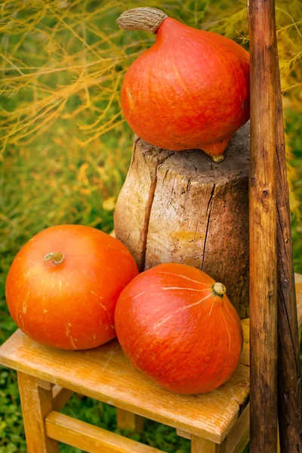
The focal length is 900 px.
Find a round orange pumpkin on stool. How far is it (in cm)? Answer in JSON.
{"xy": [69, 285], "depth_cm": 118.1}
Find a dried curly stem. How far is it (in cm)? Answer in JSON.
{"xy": [141, 19], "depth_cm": 115.2}
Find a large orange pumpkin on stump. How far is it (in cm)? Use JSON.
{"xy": [185, 85], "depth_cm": 113.3}
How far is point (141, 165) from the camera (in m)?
1.279
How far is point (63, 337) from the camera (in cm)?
119.5
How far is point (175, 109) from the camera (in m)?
1.146
